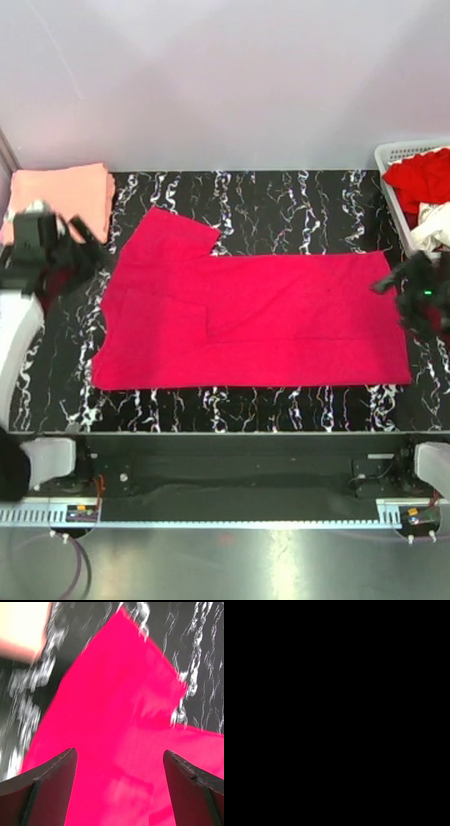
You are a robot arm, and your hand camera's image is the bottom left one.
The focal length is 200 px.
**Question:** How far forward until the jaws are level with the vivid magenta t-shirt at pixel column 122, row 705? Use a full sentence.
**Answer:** In the pointing direction, the distance still to close between the jaws and the vivid magenta t-shirt at pixel column 122, row 705 is 0.172 metres.

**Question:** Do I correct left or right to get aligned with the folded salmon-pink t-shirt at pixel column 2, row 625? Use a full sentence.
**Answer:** The side of the gripper that the folded salmon-pink t-shirt at pixel column 2, row 625 is on is the left.

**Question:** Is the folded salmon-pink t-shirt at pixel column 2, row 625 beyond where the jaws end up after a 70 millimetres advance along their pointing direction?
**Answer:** Yep.

